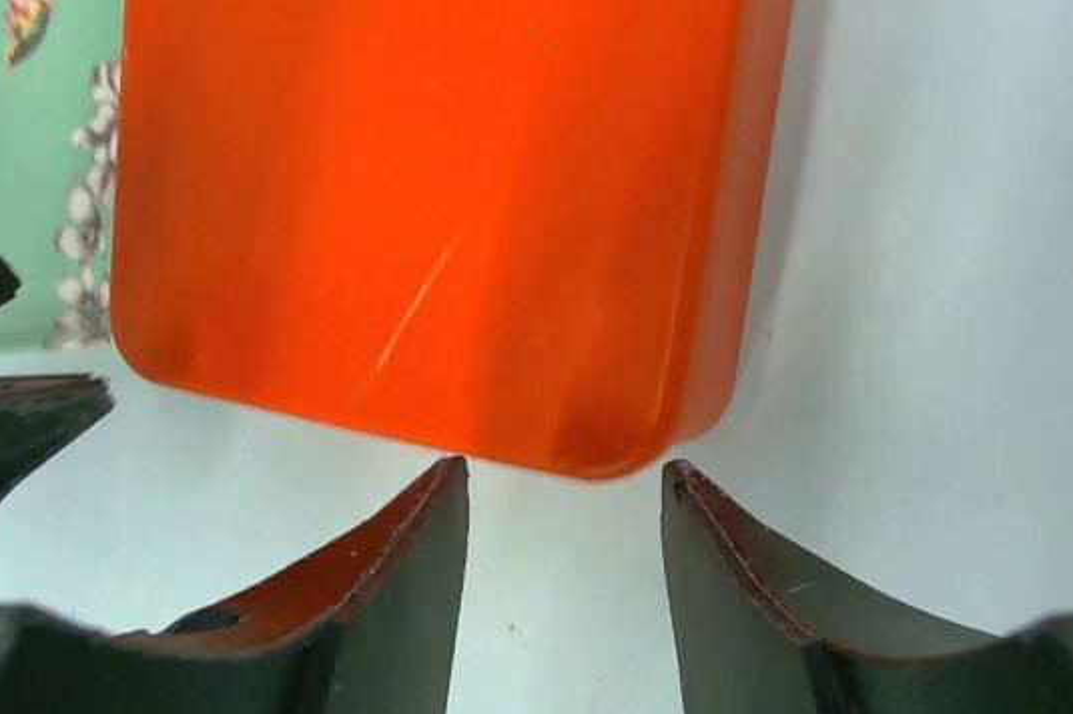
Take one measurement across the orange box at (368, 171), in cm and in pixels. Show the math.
Actual size ~ 19.0 cm
Edge pixels: (118, 159), (761, 192)
Apparent size = sqrt((761 - 118)**2 + (192 - 159)**2) = 644 px
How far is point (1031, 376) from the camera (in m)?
0.20
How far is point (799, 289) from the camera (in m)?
0.22
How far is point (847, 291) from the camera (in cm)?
21.9
